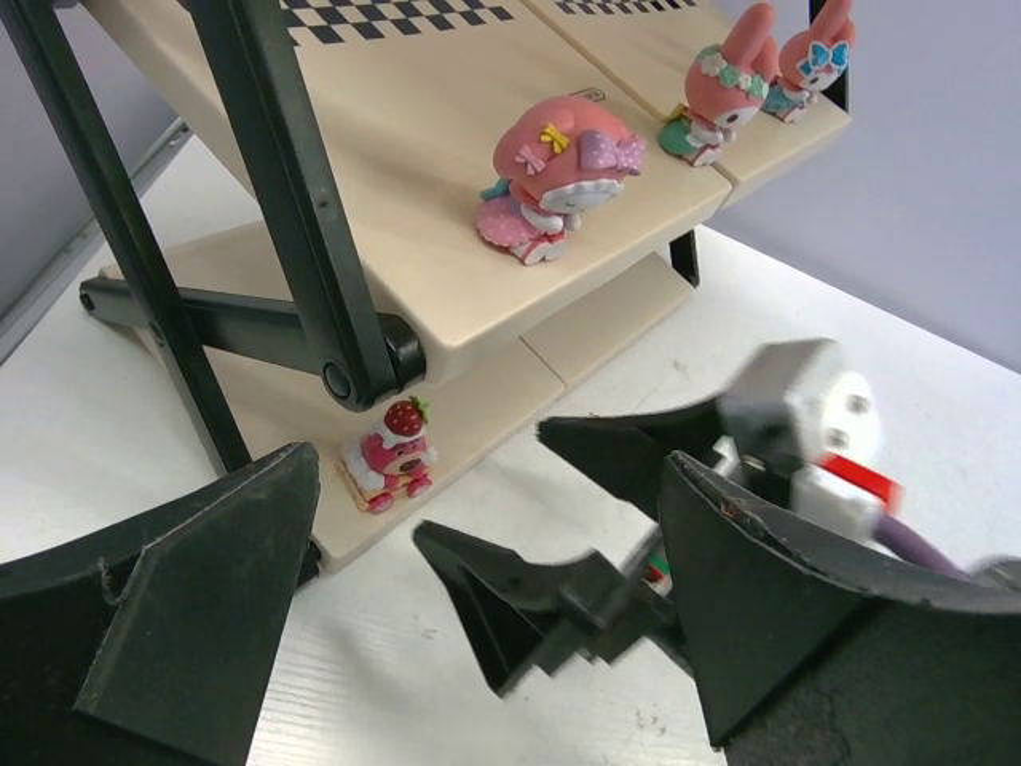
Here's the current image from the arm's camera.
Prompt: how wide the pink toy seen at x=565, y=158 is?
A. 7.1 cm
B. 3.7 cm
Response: B

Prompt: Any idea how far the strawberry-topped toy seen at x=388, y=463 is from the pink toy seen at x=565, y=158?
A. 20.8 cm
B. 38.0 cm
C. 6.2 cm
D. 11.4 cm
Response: A

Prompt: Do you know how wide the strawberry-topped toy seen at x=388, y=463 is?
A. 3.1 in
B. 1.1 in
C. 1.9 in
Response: C

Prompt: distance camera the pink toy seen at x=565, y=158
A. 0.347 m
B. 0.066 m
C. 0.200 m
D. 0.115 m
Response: C

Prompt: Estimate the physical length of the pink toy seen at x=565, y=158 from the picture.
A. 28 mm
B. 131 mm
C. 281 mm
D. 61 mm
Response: D

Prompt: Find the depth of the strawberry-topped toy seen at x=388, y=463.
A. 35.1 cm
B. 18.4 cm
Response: A

